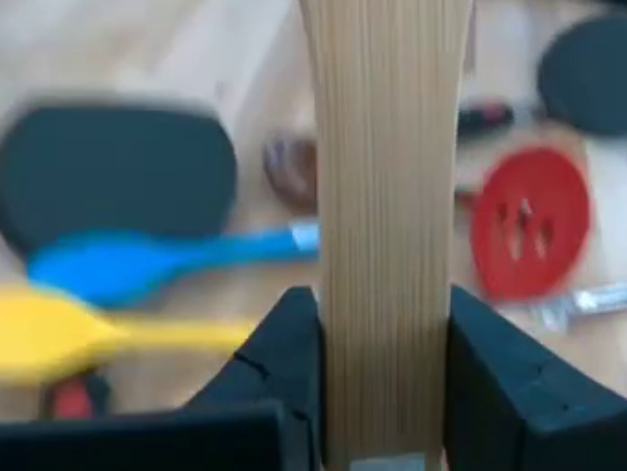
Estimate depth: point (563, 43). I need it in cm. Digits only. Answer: 48.6
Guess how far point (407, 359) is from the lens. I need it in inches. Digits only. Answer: 3.5
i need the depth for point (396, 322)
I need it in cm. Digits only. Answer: 8.9
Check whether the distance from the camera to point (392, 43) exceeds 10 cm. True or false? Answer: False.
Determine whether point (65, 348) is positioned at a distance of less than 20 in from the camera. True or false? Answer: True.
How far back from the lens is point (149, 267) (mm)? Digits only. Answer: 294
